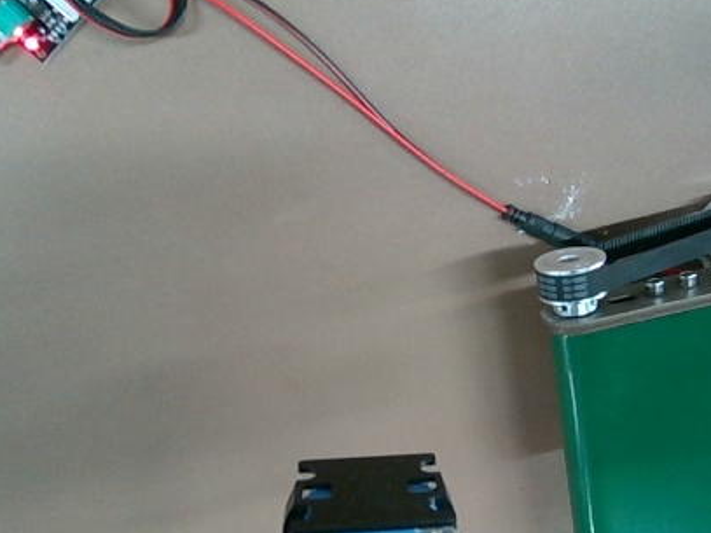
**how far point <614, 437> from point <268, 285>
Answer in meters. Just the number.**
0.168

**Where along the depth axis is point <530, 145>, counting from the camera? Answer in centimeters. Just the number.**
30.3

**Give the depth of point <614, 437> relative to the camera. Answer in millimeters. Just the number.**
272

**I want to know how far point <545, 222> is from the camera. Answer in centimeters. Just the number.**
30.7

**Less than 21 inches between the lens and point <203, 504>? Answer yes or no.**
Yes

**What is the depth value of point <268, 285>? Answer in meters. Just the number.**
0.318

